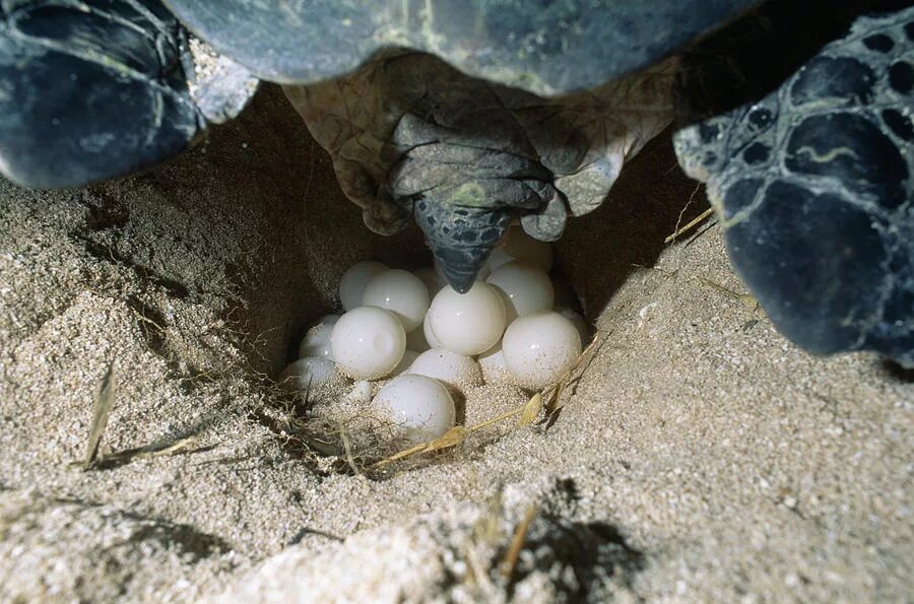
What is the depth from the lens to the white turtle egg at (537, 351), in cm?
36.5
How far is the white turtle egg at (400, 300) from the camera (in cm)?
41.5
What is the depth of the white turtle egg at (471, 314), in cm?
37.7
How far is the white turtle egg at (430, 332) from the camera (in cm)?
41.2
